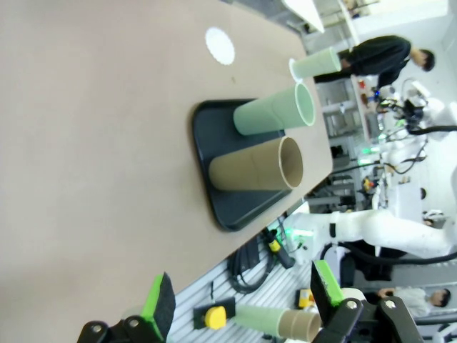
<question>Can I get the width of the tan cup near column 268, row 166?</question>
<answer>Approximately 0.072 meters</answer>
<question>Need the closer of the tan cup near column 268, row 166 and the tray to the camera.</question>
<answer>The tan cup</answer>
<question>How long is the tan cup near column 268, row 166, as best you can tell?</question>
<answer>Approximately 0.168 meters</answer>
